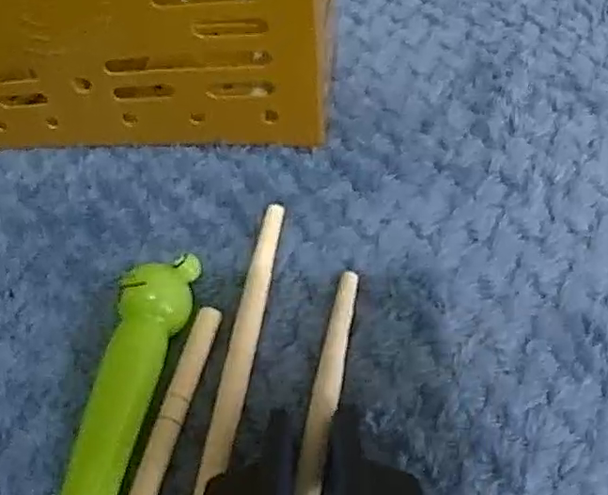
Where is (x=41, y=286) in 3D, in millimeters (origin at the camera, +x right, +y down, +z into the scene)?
(-74, 10, 153)

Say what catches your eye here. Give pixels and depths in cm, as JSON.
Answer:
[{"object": "wooden chopstick", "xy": [330, 353], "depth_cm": 13.4}, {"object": "green frog-handled fork", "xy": [123, 409], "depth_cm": 11.9}]

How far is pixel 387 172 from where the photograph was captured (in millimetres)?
169

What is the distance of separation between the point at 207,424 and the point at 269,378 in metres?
0.018

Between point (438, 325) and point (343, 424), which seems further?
point (438, 325)

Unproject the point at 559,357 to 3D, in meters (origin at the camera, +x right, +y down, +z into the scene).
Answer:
(0.063, 0.027, 0.132)

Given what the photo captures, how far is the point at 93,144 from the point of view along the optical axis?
0.184 m

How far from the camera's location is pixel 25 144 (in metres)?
0.186

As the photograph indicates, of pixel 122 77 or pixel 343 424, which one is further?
pixel 122 77

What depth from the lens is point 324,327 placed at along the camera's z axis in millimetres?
140

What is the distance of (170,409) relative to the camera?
12.5 cm

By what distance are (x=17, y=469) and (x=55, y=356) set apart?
0.032 meters

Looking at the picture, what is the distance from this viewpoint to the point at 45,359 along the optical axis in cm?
13.9

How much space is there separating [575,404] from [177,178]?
0.420ft

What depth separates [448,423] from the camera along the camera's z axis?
124 mm

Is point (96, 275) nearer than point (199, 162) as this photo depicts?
Yes

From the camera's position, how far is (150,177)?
174mm

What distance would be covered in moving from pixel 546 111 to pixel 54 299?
16.6 cm
